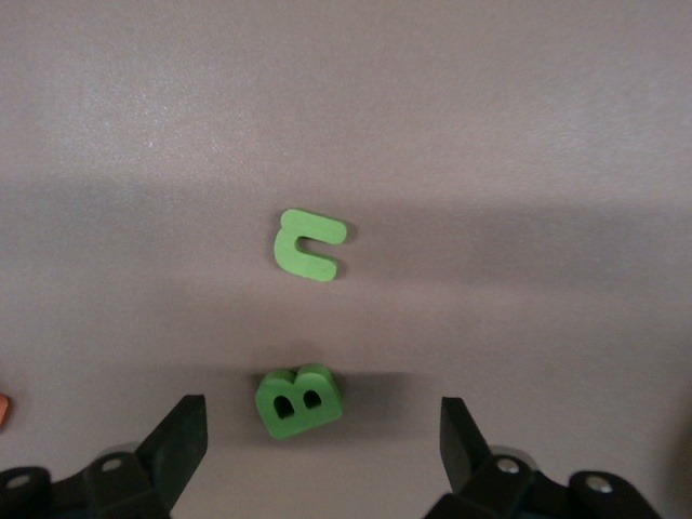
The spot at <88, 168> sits 156 millimetres from the camera.
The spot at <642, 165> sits 153 millimetres from the camera.
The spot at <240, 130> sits 153 millimetres from the camera.
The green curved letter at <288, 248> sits 153 millimetres from the camera.
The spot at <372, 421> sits 174 millimetres from the camera.
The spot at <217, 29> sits 147 millimetres from the camera.
